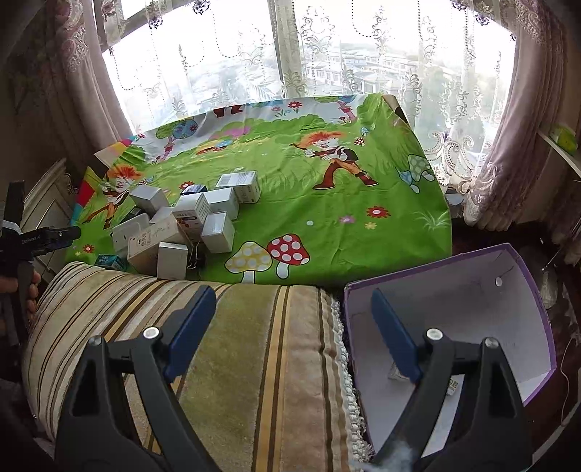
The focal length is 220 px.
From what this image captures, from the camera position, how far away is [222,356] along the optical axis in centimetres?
13.8

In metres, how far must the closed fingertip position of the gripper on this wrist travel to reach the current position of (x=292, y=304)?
0.088

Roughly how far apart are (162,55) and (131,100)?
22.5 cm

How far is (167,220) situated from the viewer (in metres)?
0.302

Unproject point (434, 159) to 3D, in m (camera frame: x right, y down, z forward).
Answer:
(0.640, -0.302, 0.845)

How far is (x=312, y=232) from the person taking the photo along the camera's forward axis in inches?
12.54

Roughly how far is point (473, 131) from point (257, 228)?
40.44 inches

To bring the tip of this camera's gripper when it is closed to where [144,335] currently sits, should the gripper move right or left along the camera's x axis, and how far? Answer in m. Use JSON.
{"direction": "left", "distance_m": 0.057}

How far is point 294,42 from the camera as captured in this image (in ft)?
1.766

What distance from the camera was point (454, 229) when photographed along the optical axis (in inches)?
38.04

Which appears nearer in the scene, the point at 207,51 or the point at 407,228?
the point at 407,228

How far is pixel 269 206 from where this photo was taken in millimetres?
370

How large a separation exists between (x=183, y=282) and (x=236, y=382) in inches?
6.06

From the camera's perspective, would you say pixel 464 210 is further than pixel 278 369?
Yes

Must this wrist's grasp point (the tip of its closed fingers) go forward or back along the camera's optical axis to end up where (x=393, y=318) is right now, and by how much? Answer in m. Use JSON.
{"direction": "back", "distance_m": 0.047}

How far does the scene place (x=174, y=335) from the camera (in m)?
0.068

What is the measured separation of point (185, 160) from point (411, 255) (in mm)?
598

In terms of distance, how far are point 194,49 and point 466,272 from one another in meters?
0.940

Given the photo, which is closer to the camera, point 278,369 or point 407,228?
point 278,369

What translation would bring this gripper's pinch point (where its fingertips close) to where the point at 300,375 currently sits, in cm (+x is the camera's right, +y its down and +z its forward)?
(0.4, 7.0, 0.4)

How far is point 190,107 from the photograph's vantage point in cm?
67.6

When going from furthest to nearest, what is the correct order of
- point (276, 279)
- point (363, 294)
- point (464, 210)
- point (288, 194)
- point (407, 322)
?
point (464, 210) > point (288, 194) > point (276, 279) > point (363, 294) > point (407, 322)

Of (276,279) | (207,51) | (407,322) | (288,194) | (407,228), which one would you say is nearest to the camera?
(407,322)

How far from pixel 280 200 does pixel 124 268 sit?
0.307 m

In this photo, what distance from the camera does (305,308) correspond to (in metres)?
0.207

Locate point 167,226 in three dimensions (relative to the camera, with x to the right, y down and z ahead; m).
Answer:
(-0.187, 0.000, 0.293)

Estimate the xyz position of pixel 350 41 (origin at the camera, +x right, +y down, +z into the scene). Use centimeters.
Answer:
(18.5, -60.0, 52.9)
